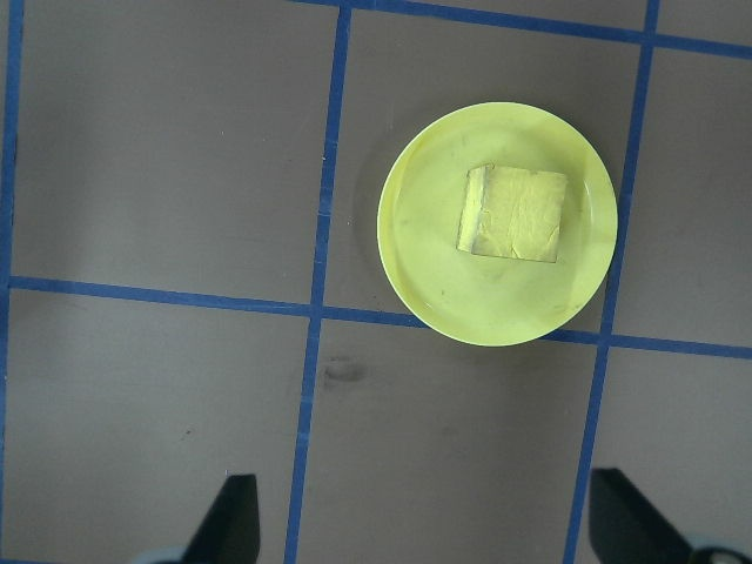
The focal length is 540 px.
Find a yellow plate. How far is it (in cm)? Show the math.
Location: (482, 300)
Edges: (497, 102), (497, 344)
Size in pixels = 344 - 102 = 242 px
Real size: about 18.4 cm
Distance = focal length * real size / size in pixels = 540 * 18.4 / 242 = 41.1 cm
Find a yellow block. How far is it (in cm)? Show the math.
Location: (510, 220)
Edges: (506, 257), (517, 168)
Size in pixels = sqrt((517 - 506)^2 + (257 - 168)^2) = 90 px
Real size: about 6.0 cm
Distance = focal length * real size / size in pixels = 540 * 6.0 / 90 = 36.0 cm
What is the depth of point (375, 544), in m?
0.458
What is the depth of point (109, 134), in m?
0.410
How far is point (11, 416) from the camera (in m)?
0.432
